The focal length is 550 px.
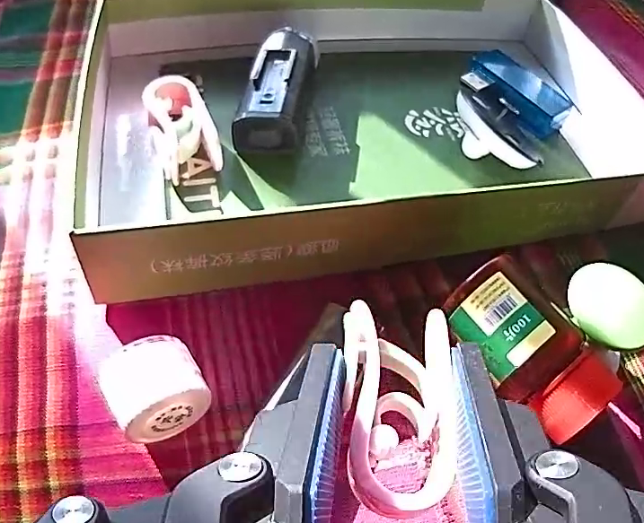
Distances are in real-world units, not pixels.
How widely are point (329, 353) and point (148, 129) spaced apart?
148 mm

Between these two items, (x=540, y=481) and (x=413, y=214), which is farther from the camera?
(x=413, y=214)

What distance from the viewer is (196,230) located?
15.1cm

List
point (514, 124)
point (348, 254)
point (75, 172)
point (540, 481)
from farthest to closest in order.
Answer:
1. point (514, 124)
2. point (348, 254)
3. point (75, 172)
4. point (540, 481)

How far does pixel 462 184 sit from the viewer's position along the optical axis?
0.219 metres

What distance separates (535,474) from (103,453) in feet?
0.390

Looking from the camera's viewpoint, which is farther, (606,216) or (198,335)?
(606,216)

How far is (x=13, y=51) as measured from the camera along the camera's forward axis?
0.809 feet

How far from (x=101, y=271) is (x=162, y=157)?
59 mm

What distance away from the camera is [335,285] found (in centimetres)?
18.5

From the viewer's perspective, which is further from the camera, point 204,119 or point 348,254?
point 204,119

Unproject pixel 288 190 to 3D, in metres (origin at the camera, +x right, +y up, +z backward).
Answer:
(-0.013, 0.026, -0.206)

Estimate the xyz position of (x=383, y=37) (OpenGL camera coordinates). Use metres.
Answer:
(0.031, 0.119, -0.275)

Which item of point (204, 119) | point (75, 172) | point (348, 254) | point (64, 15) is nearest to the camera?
point (75, 172)

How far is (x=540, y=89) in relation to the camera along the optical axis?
0.242 metres

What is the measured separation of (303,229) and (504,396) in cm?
7.5

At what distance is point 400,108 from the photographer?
244 millimetres

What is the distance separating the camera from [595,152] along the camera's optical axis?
24.3cm

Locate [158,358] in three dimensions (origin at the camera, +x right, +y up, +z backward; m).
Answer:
(-0.042, -0.025, -0.137)

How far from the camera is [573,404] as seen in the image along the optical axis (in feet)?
0.456

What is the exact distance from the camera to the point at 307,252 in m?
0.171

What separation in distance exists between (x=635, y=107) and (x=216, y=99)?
19.3cm

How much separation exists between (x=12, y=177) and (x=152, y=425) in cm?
12.6
